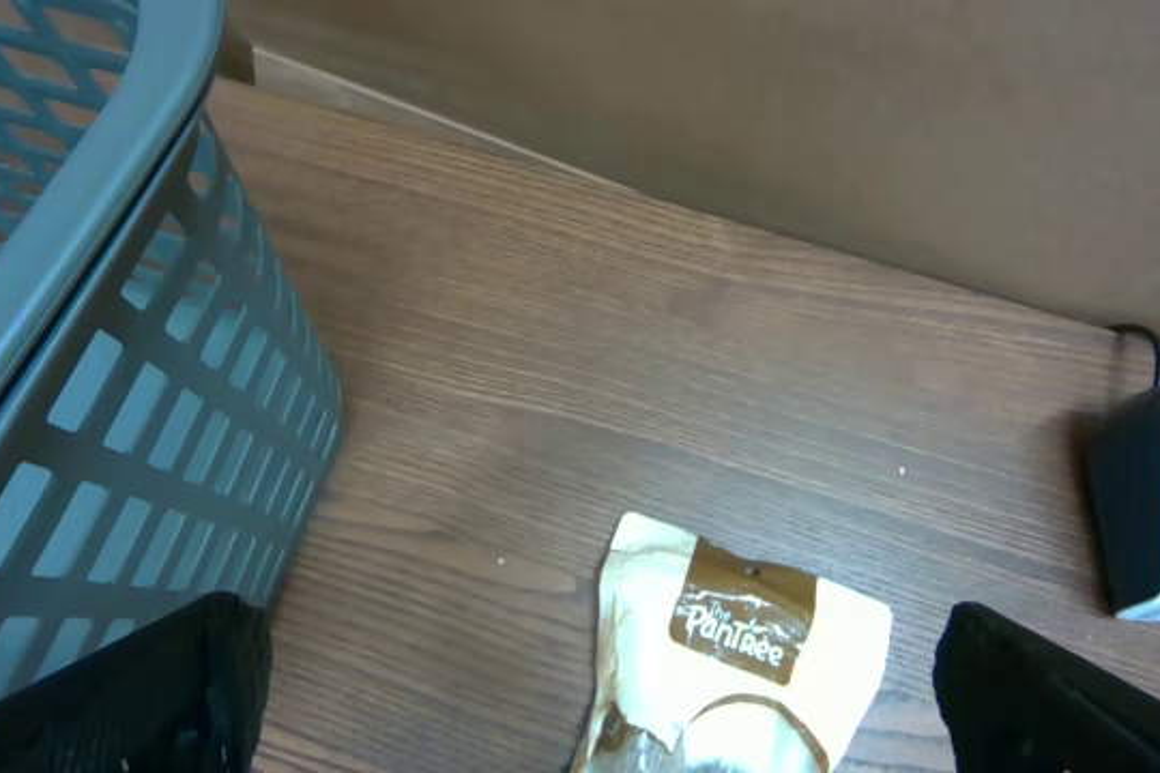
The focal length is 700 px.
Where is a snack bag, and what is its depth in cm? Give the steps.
Location: (744, 645)
Endpoints: (597, 641), (880, 682)
Size in pixels = √((880 − 597)² + (682 − 641)²) = 286 px
Actual size ≈ 14.9 cm
Depth = focal length × actual size / size in pixels = 700 × 14.9 / 286 = 36.5 cm
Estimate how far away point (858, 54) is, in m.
0.34
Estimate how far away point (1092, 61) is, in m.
0.30
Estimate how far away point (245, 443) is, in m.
0.28
